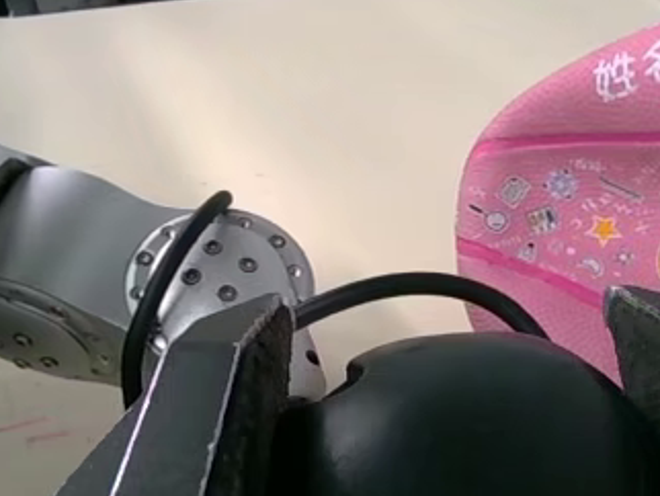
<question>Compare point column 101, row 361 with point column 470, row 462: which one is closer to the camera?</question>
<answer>point column 470, row 462</answer>
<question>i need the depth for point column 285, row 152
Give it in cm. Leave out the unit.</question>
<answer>51.7</answer>
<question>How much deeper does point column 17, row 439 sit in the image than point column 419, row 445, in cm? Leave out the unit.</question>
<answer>24.6</answer>
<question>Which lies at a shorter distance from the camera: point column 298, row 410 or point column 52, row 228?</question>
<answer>point column 298, row 410</answer>
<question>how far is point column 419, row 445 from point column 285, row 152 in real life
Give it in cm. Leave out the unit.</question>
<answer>45.3</answer>
